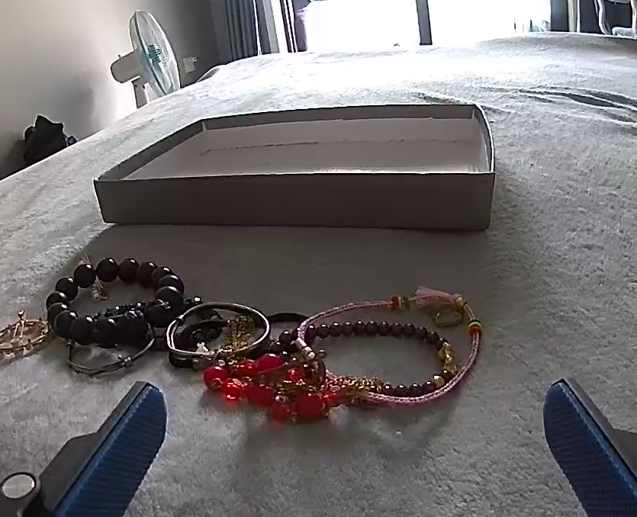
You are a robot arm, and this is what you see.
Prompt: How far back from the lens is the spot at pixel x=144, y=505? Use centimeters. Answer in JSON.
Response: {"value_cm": 12.2}

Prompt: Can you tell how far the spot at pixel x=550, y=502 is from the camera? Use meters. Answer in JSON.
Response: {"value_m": 0.112}

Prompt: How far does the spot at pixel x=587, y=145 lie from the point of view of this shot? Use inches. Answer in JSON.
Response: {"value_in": 14.5}

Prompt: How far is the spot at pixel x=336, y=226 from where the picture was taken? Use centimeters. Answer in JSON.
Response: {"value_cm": 29.2}

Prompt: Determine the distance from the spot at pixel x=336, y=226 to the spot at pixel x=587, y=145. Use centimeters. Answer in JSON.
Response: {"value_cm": 25.8}

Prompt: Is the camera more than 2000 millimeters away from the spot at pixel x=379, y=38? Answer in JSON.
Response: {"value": true}

